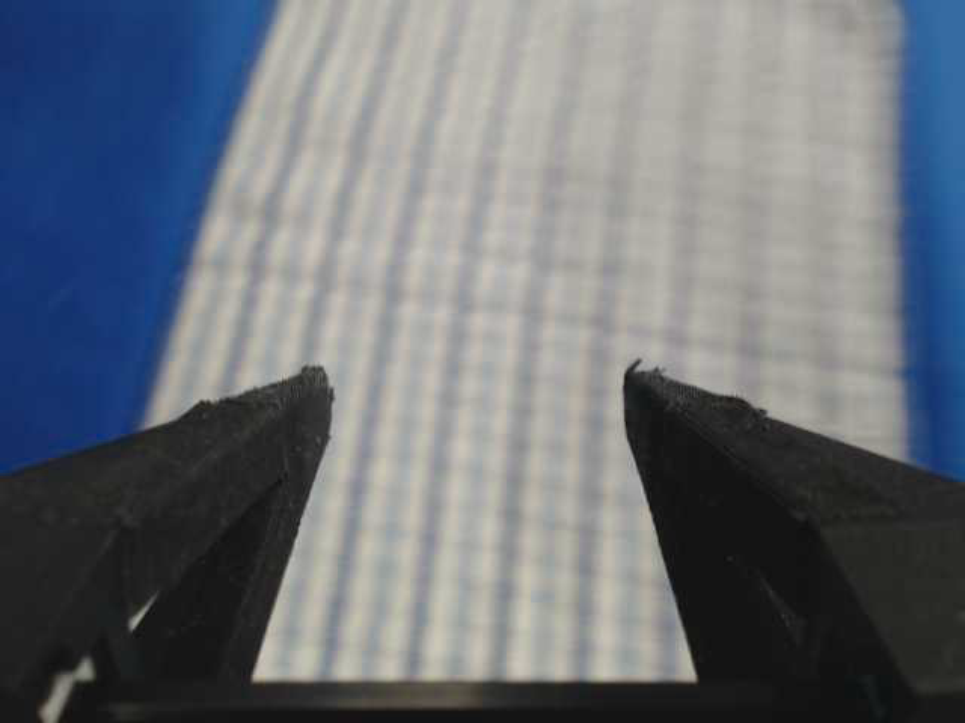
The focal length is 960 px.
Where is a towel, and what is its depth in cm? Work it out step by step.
Position in the image: (558, 226)
Edge pixels: (169, 339), (900, 339)
Size in the image = 900 − 169 = 731 px
Real size ≈ 26.3 cm
Distance = focal length × real size ÷ size in the image = 960 × 26.3 ÷ 731 = 34.5 cm
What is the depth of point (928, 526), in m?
0.091
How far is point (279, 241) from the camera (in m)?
0.369
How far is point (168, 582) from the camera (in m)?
0.101
